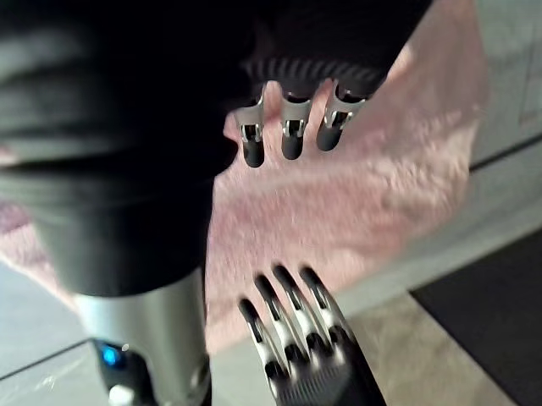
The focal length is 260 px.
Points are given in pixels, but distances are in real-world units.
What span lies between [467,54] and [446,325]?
1.326ft

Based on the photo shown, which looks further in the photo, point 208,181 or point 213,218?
point 213,218

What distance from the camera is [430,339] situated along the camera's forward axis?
42.2 cm

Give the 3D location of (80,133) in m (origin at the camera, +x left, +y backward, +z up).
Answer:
(0.030, -0.042, 0.013)

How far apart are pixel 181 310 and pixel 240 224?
0.245 meters

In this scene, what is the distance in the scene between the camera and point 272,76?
0.063m

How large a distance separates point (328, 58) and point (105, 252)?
6.9 cm

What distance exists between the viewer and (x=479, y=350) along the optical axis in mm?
389

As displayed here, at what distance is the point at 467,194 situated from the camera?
402 mm

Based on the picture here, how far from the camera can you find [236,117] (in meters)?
0.150

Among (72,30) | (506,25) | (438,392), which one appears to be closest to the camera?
(72,30)

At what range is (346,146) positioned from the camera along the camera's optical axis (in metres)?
0.302

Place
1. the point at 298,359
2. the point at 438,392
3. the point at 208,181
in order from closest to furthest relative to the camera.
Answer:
1. the point at 208,181
2. the point at 298,359
3. the point at 438,392

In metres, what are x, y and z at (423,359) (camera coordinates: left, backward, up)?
(-0.254, -0.405, -0.233)

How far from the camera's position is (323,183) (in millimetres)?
318

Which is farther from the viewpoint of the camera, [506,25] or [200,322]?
[506,25]

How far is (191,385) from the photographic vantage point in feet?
0.274

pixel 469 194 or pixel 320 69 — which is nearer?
pixel 320 69

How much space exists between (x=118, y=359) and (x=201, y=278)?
0.030 metres

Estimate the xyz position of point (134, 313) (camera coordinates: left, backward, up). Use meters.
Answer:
(0.032, -0.065, -0.025)

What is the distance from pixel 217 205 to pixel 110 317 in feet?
0.773

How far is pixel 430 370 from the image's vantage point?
39.1cm

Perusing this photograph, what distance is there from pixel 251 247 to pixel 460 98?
12.38 inches
